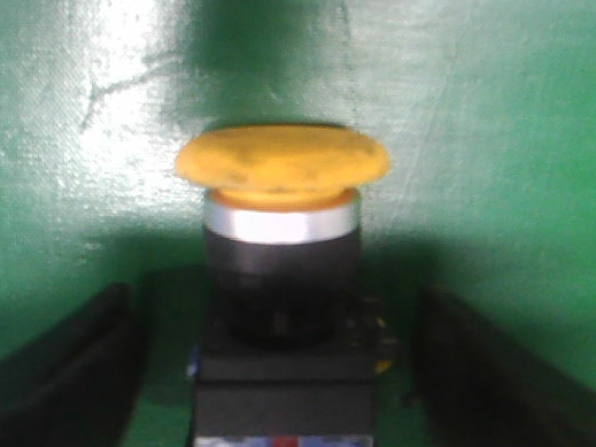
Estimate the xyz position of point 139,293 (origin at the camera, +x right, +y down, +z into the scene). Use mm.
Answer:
(-36, 16, 126)

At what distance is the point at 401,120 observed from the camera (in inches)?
4.75

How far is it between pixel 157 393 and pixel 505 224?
8.8 centimetres

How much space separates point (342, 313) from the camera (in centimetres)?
11.2

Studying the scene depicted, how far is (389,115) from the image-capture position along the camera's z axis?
120mm

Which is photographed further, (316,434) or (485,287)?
(485,287)

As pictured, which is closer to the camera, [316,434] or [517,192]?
[316,434]

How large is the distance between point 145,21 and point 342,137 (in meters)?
0.048

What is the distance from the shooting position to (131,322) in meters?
0.111

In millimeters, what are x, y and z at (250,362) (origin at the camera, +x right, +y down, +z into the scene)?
(-8, 24, 97)

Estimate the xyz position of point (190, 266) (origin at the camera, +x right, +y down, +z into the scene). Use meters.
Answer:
(-0.024, 0.009, 0.126)

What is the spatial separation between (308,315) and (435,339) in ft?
0.088

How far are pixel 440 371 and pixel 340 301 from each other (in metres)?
0.022

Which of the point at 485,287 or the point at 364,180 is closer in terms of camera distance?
the point at 364,180

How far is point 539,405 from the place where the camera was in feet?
0.260

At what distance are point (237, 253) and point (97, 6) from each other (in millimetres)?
60

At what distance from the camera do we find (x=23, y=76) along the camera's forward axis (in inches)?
4.52

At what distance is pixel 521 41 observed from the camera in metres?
0.118

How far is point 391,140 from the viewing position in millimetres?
121

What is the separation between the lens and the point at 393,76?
11.9 centimetres
